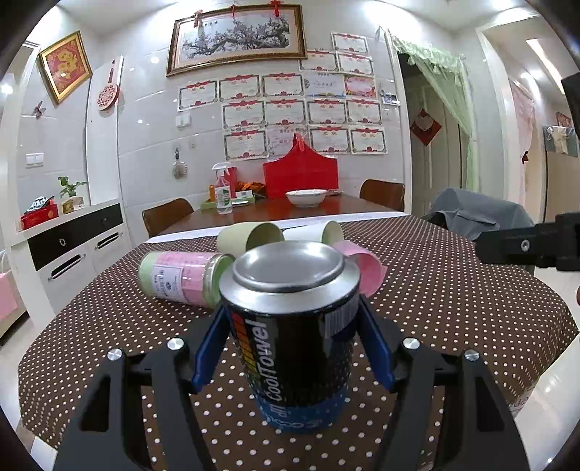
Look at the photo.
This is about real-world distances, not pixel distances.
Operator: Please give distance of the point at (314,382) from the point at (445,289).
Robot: 25 centimetres
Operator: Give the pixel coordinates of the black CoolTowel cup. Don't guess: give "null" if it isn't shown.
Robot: (290,326)
